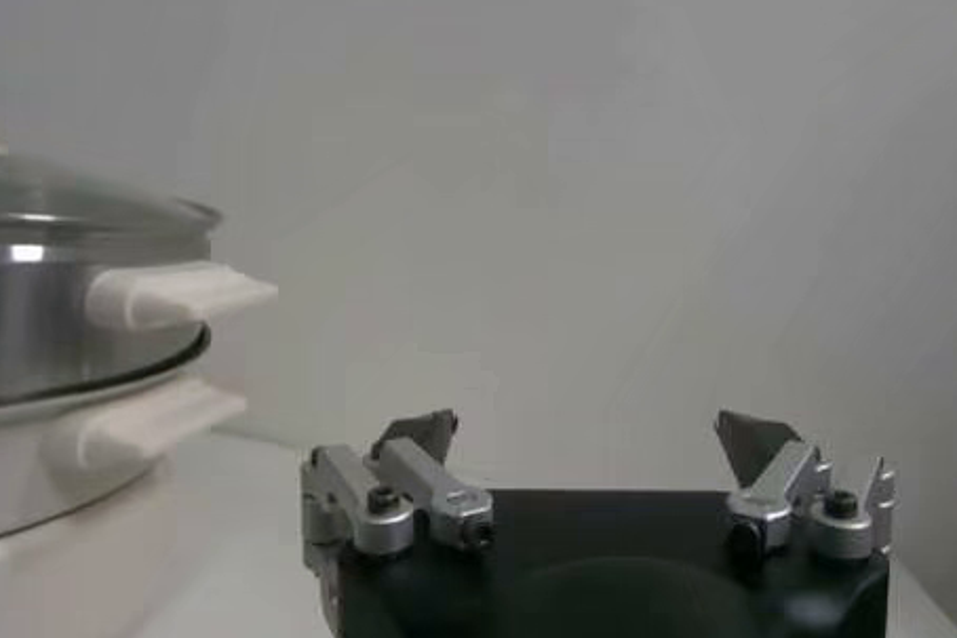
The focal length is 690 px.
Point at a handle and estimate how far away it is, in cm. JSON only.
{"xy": [110, 436], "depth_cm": 28.1}
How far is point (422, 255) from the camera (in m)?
0.625
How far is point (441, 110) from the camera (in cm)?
61.4
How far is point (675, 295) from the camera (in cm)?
61.5
